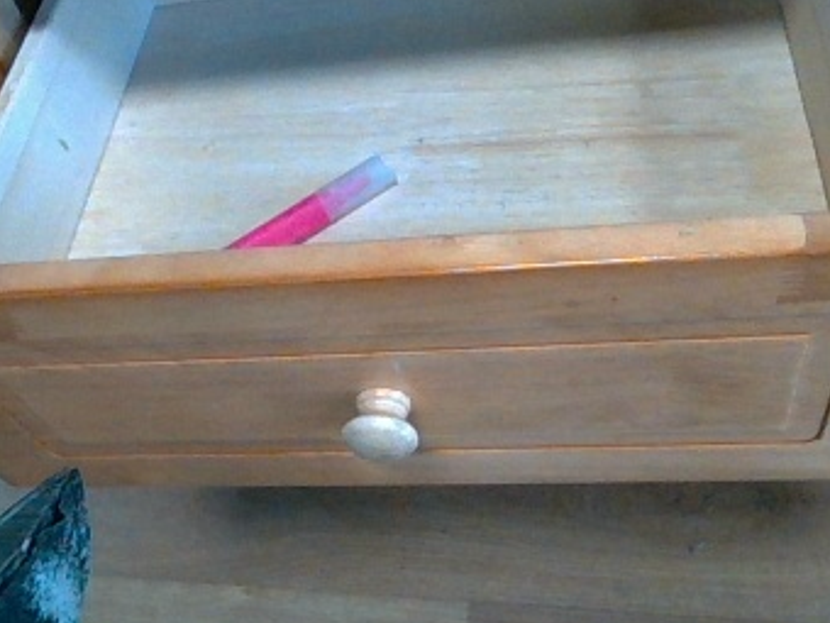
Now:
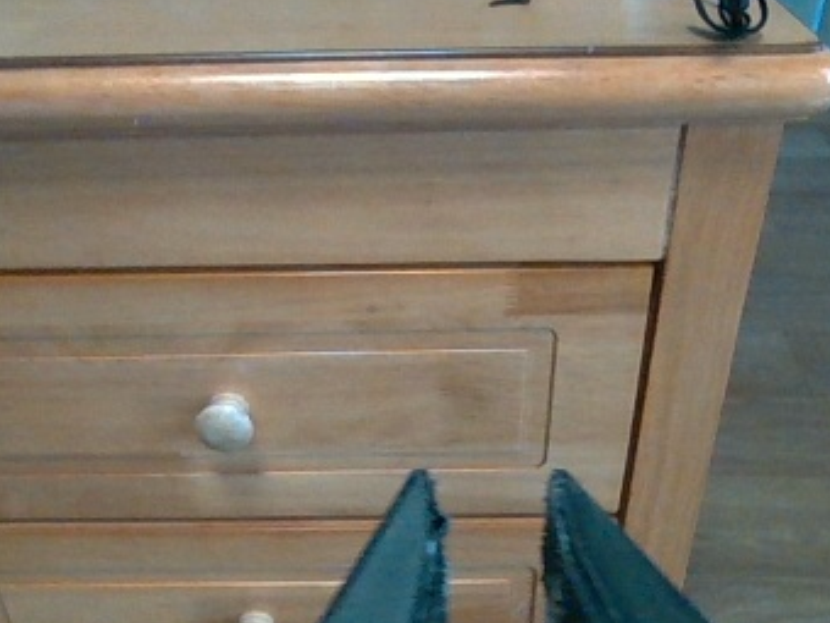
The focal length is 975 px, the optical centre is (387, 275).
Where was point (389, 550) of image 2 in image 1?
on the gripper
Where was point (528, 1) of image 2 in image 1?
out of view
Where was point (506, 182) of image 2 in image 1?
out of view
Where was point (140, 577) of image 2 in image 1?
hidden
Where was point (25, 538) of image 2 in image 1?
hidden
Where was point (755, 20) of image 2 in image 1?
out of view
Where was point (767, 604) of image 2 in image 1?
out of view
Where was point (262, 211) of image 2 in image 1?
out of view
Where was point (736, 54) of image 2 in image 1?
out of view
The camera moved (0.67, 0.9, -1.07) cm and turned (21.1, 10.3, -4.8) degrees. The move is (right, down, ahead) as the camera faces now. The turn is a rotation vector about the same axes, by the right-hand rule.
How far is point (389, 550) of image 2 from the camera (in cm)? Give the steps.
Match in image 1: it moves with the camera, so can't triangulate
Depth by eye ~ 8.4 cm
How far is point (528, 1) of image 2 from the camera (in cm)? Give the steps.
Match in image 1: out of view, so can't triangulate
Depth by eye ~ 39.7 cm
